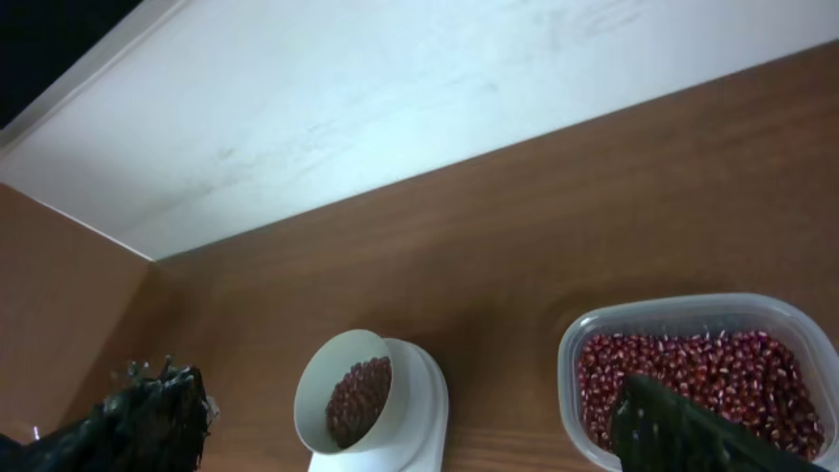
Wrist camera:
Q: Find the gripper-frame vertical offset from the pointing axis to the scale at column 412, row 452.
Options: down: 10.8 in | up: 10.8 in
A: down: 10.8 in
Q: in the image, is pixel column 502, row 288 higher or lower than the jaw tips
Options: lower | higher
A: higher
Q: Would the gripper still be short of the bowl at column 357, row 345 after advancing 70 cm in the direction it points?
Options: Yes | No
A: No
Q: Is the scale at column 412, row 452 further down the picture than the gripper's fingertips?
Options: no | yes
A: yes
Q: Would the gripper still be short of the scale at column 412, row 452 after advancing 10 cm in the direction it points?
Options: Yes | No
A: Yes
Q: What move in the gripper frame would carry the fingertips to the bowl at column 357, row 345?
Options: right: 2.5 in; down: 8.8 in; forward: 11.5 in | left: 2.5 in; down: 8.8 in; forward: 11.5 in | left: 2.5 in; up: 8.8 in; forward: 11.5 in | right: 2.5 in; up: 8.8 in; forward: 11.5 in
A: left: 2.5 in; down: 8.8 in; forward: 11.5 in
